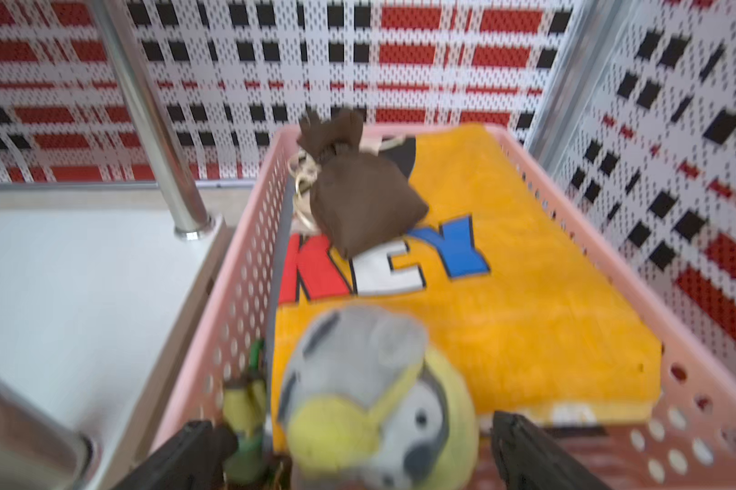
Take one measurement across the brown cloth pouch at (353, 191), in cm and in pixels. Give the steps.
True span ≈ 10.7 cm
Edge pixels: (300, 119), (391, 241)
Span in pixels = √((391 - 300)² + (241 - 119)²) = 152 px
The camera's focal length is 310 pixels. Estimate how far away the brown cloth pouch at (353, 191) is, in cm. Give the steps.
Distance = focal length · true span / span in pixels = 310 · 10.7 / 152 = 21.8 cm
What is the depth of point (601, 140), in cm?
36.5
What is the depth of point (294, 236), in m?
0.232
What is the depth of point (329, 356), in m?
0.112
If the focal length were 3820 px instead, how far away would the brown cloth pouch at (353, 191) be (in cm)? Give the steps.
Distance = focal length · true span / span in pixels = 3820 · 10.7 / 152 = 268.9 cm
